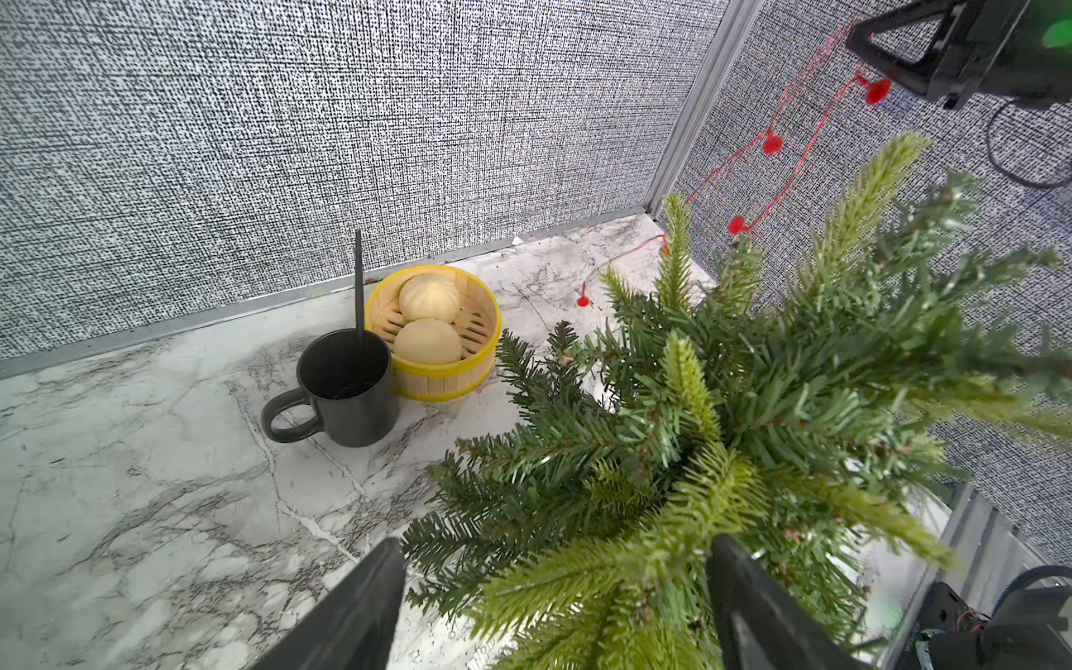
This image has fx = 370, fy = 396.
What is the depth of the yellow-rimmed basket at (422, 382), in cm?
46.2
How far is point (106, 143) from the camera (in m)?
0.336
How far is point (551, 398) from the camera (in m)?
0.259
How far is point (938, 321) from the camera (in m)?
0.117
